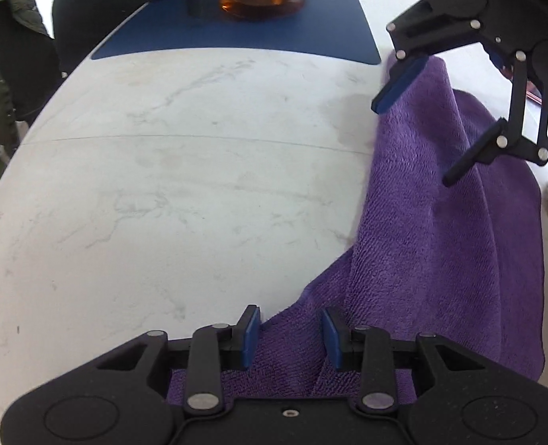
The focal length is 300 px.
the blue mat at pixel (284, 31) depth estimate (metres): 0.326
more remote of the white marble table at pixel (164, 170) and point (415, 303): white marble table at pixel (164, 170)
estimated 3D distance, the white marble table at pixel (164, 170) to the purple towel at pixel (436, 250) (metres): 0.198
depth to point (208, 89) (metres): 0.254
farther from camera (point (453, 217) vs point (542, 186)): point (542, 186)
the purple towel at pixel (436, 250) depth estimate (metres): 0.177
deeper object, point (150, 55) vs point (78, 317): point (150, 55)
